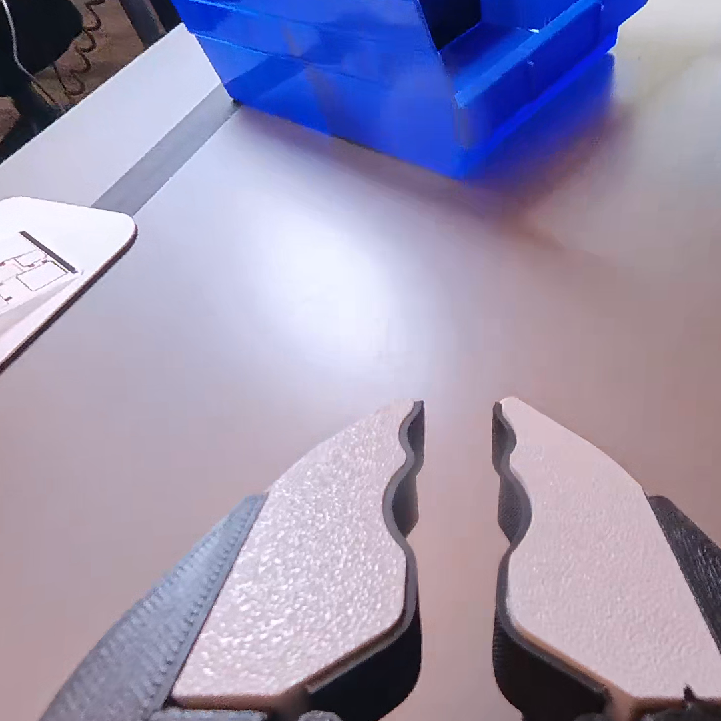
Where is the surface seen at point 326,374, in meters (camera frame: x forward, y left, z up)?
(0.286, 0.014, -0.010)

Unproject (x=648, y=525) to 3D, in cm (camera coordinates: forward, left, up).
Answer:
(7.7, -4.7, -2.7)

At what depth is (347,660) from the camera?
0.208 feet

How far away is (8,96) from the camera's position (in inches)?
84.86

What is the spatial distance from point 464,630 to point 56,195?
0.472 metres

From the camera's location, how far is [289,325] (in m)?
0.320

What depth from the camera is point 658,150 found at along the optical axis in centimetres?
32.7

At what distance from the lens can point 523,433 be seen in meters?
0.106

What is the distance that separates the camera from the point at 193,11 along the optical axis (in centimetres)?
46.7

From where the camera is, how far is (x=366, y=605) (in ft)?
0.232

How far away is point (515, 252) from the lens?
30.5cm

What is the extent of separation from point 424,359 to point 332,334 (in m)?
0.058

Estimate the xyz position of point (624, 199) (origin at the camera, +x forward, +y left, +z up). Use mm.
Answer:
(307, -156, 92)

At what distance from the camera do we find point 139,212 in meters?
0.448
